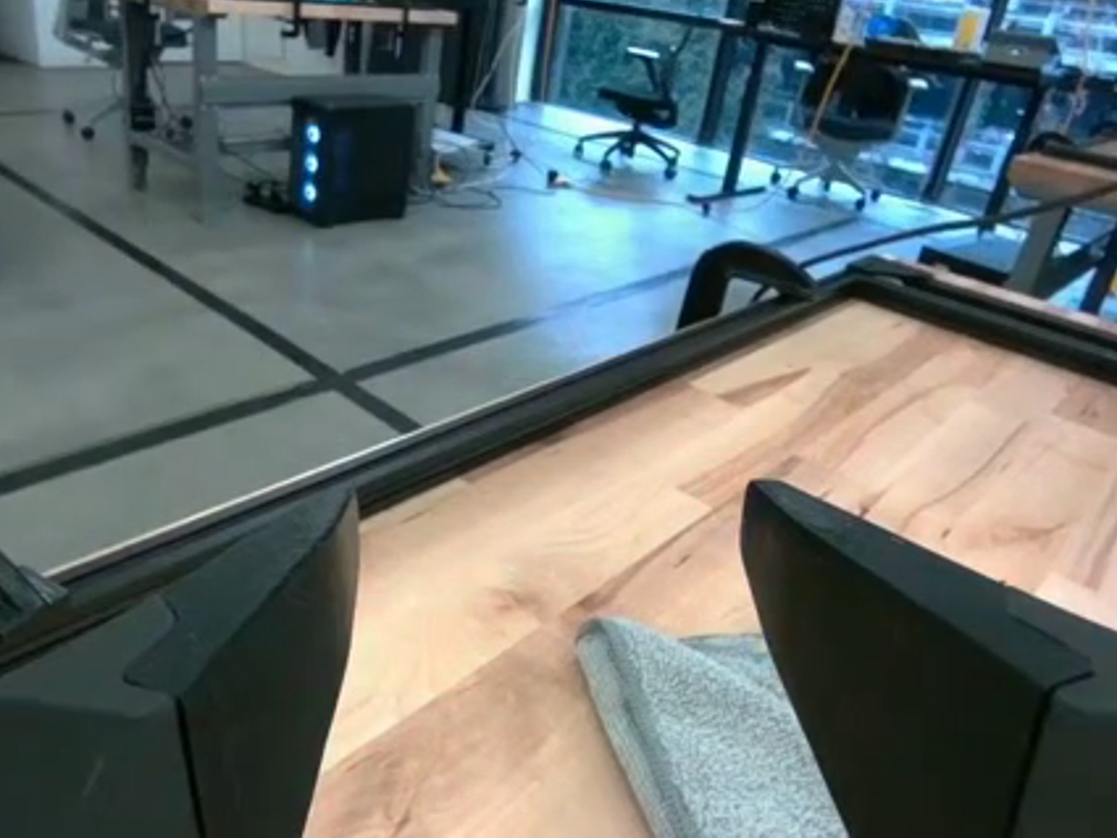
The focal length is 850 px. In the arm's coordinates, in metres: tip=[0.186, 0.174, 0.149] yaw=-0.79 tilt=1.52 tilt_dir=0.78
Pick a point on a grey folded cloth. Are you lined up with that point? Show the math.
Grey folded cloth: at (710, 734)
Where the gripper would land, going straight down: below the image
Offset right in the image ≈ 0.084 m
Offset up in the image ≈ 0.109 m
Image right, in the arm's axes = (cos(yaw), sin(yaw)) = (cos(-0.79), sin(-0.79)) = (0.704, -0.710)
Image up, in the arm's axes = (-sin(yaw), cos(yaw)) = (0.710, 0.704)
Move = offset right × image right + offset up × image up = 0.084 × (0.704, -0.710) + 0.109 × (0.710, 0.704) = (0.137, 0.017) m
New position = tip + move = (0.186, 0.174) + (0.137, 0.017) = (0.323, 0.191) m
Distance to move = √(0.137² + 0.017²) = 0.138 m
Lined up (within 0.02 m)? 0.138 ≥ 0.02, so no
